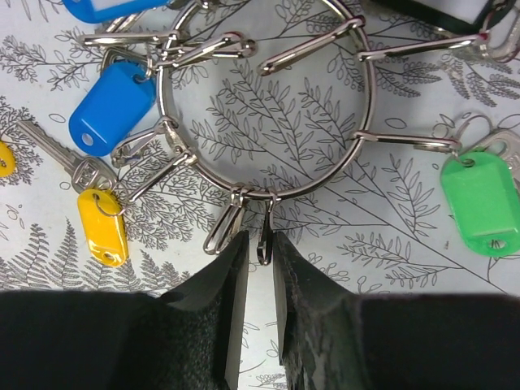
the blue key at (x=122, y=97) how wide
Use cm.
2.2 cm
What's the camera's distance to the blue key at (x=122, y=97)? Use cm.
12.9 cm
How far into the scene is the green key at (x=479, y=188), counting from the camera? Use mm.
119 mm
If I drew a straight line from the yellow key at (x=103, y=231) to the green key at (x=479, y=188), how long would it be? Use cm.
17.1 cm
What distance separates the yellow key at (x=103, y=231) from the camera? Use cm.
16.3 cm
